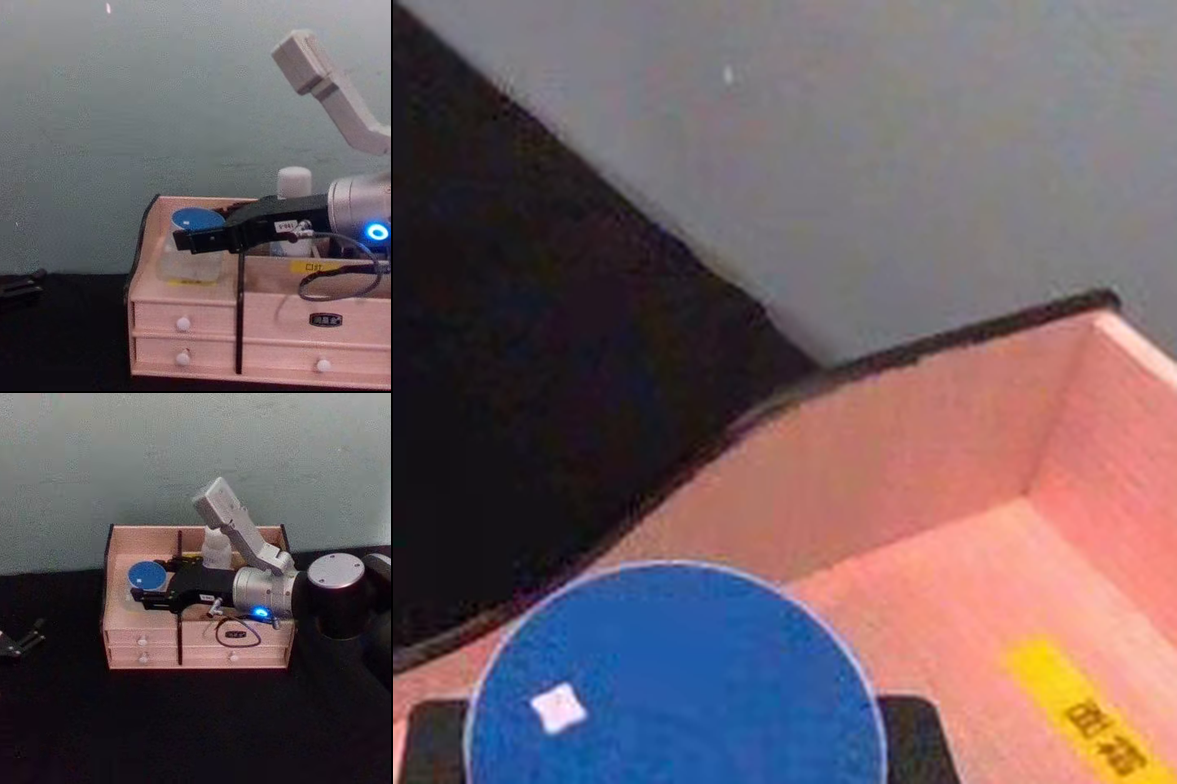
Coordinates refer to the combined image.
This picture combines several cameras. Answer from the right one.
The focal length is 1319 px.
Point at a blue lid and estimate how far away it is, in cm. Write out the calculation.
Location: (672, 755)
Edges: (464, 762), (884, 762)
Size in the image = 884 - 464 = 420 px
True size: about 4.7 cm
Depth = focal length * true size / size in the image = 1319 * 4.7 / 420 = 14.8 cm
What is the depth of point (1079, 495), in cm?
29.0
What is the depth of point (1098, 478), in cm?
28.3
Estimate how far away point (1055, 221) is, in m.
0.370
